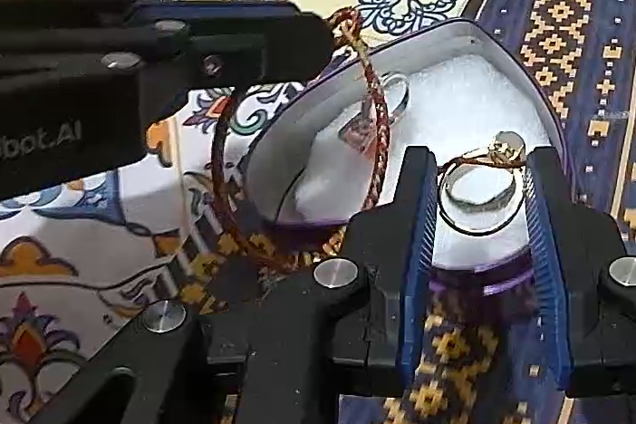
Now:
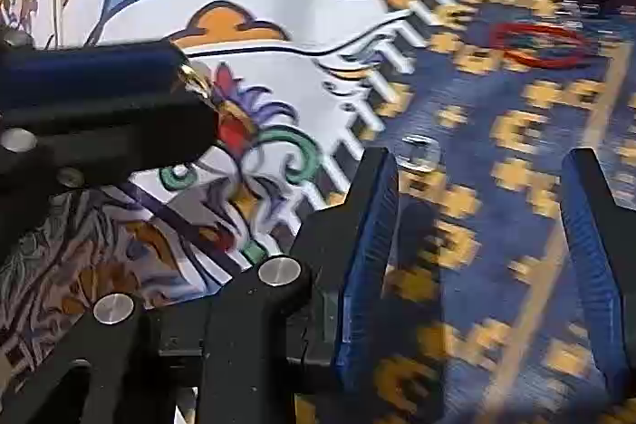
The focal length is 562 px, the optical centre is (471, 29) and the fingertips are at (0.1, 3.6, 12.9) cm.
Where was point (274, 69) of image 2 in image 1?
[62, 301]
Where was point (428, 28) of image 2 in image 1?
[183, 278]
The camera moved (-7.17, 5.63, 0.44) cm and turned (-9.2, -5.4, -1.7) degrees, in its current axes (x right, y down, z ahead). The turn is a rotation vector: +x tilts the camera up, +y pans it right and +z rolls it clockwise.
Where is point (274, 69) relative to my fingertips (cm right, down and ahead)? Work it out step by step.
In image 1: (62, 301)
Lens distortion: too large to triangulate
Depth ≈ 16.1 cm
Right of the camera ≈ -5.9 cm
Down from the camera ≈ 1.2 cm
From the fingertips = (right, down, depth) - fingertips = (-5.9, 1.2, 16.1) - (0.1, 3.6, 12.9) = (-6.0, -2.4, 3.2) cm
Would the fingertips close on that exact spot? no
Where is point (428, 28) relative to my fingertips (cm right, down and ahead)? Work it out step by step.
In image 1: (183, 278)
Lens distortion: too large to triangulate
Depth ≈ 17.9 cm
Right of the camera = (x - centre x) * depth / focal length = (428 - 471) * 17.9 / 562 = -1.4 cm
Down from the camera = (y - centre y) * depth / focal length = (28 - 29) * 17.9 / 562 = 0.0 cm
From the fingertips = (right, down, depth) - fingertips = (-1.4, 0.0, 17.9) - (0.1, 3.6, 12.9) = (-1.5, -3.6, 5.0) cm
Would the fingertips close on that exact spot? no
